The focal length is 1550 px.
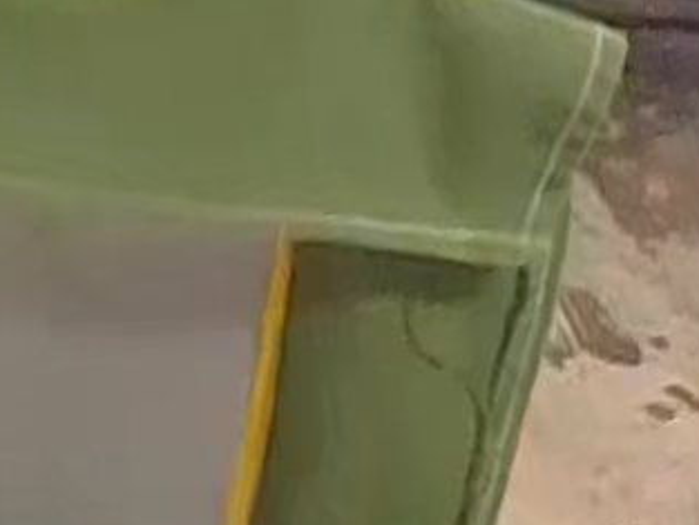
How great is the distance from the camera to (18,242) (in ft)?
1.514

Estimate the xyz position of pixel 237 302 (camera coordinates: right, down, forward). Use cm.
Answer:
(-3.7, 1.3, 51.6)

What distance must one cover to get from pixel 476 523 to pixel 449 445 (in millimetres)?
38

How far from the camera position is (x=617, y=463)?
85.69 inches

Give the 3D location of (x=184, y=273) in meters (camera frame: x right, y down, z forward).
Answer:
(-0.053, 0.004, 0.493)

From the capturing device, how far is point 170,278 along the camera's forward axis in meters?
0.495

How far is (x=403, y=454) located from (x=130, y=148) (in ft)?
0.502

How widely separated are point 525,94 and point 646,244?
229.4cm

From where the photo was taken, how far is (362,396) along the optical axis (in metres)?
0.508

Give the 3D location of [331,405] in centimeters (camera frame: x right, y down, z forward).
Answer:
(-0.6, 4.7, 50.5)

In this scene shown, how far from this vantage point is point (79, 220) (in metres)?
0.455

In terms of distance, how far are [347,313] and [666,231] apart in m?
2.342

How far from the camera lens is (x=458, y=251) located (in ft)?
1.557

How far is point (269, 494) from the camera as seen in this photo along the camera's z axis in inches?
20.51

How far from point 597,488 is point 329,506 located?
165.2cm

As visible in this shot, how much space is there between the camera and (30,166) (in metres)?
0.429

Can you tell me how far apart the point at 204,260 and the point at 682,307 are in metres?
2.133

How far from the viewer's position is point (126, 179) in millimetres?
439
